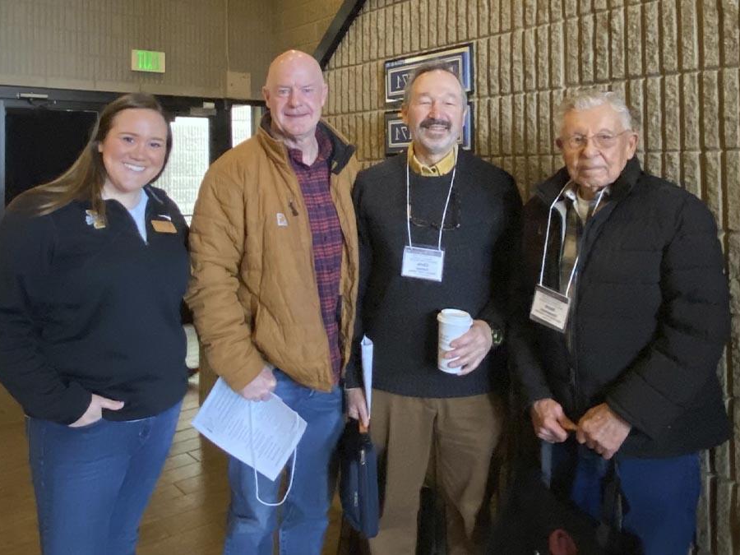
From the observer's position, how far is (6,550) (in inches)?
98.0

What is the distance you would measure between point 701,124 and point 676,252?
369 mm

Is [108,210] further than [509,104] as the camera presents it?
No

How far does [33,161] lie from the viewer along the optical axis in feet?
18.7

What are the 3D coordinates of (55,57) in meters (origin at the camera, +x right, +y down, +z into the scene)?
(-2.72, -1.91, 5.68)

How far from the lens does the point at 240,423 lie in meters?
1.76

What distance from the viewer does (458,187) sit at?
1.84 metres

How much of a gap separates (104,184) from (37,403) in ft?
1.71

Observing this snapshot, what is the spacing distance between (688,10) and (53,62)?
5502 millimetres

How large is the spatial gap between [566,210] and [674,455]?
64 centimetres

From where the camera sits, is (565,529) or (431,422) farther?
(431,422)

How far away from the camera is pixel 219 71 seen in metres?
6.66

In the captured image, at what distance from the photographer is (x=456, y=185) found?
6.04 ft

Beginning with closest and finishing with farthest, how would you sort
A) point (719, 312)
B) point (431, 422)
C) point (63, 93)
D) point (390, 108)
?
point (719, 312)
point (431, 422)
point (390, 108)
point (63, 93)

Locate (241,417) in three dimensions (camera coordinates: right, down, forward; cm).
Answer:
(-35, 38, 176)

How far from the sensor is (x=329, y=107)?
8.91 feet

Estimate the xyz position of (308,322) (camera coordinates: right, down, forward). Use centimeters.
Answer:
(-16, 12, 172)

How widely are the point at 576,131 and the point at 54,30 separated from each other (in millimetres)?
5499

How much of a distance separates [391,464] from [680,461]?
0.76m

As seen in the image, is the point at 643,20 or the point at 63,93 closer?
the point at 643,20

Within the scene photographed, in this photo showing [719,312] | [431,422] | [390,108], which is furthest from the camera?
[390,108]

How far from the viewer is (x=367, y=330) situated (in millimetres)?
1922

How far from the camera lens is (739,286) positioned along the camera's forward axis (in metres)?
1.58
